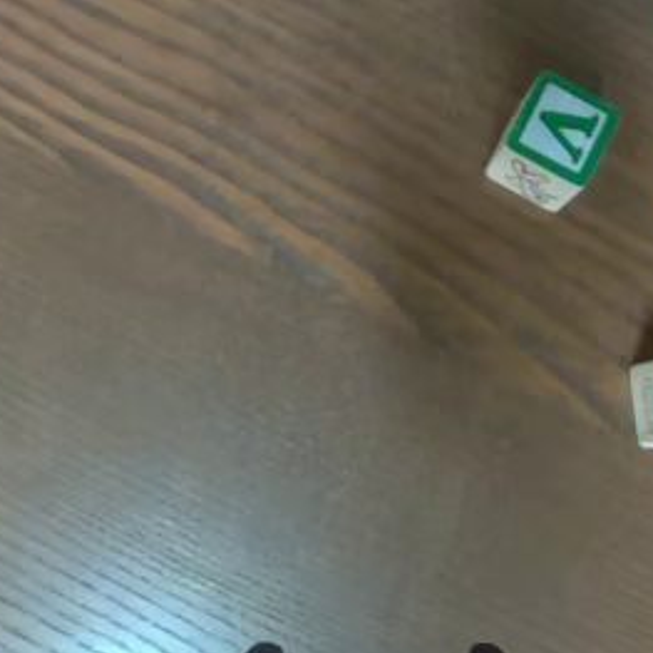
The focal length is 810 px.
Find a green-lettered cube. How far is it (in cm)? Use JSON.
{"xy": [544, 165], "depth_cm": 26.2}
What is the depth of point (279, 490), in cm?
28.4
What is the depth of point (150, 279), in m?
0.283
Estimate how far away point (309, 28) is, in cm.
29.0
